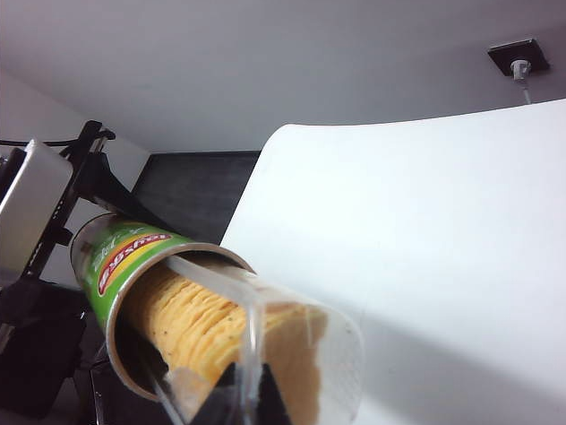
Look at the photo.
[request] Report the depth value at pixel (510, 163).
a) 21.7 cm
b) 36.8 cm
[reply] b)
[request] Calculate the distance from pixel (510, 163) to pixel (15, 119).
a) 518.4 cm
b) 1729.9 cm
c) 283.8 cm
d) 947.0 cm
[reply] c)
[request] Which has the larger distance to the camera, pixel (415, 107) or pixel (159, 135)?
a) pixel (159, 135)
b) pixel (415, 107)
[reply] a)
